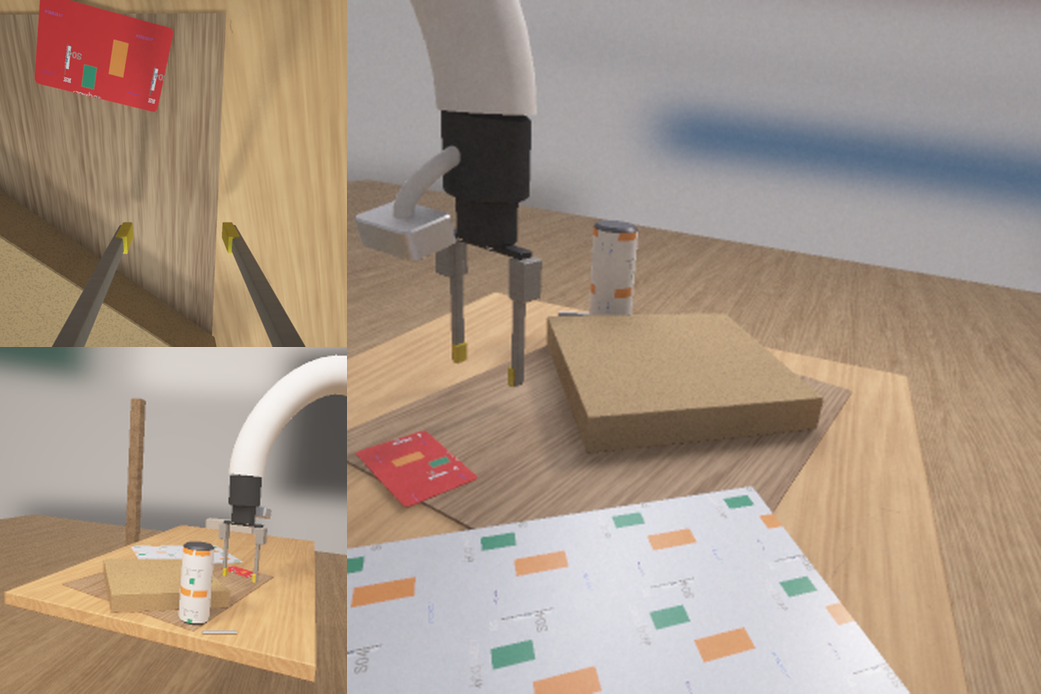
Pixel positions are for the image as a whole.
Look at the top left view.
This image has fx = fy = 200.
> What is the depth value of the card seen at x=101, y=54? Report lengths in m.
0.135 meters.
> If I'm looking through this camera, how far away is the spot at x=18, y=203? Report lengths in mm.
159 millimeters.
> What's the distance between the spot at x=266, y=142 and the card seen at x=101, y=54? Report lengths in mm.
133 millimeters.
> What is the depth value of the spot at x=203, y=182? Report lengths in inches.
6.2 inches.
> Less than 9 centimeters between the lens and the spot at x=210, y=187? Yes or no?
No.
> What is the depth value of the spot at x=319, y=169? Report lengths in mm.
159 millimeters.
